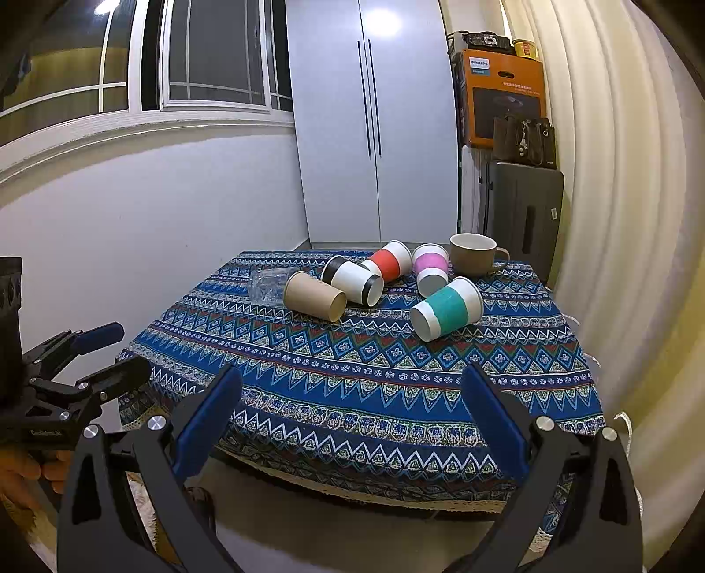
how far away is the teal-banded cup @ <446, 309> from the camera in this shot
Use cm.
34.0 cm

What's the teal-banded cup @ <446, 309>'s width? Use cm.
6.1 cm

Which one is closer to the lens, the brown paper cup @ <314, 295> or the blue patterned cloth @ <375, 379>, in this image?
the blue patterned cloth

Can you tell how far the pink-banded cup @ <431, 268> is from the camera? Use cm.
44.5 cm

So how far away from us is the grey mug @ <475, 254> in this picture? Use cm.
47.0 cm

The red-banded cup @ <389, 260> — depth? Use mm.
488 mm

